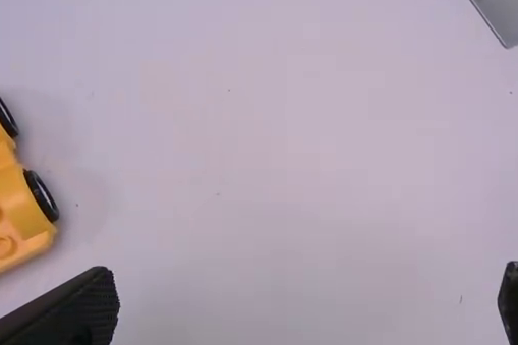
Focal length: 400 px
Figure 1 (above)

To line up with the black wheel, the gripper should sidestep left.
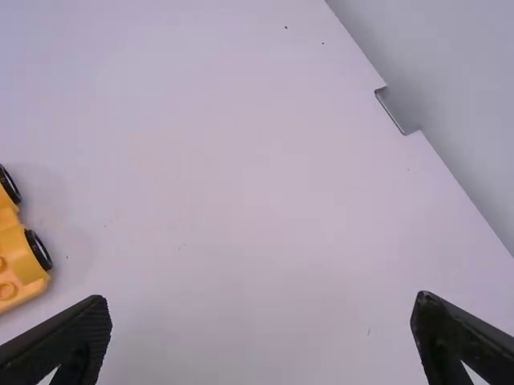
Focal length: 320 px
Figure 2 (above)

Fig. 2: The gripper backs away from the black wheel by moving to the right.
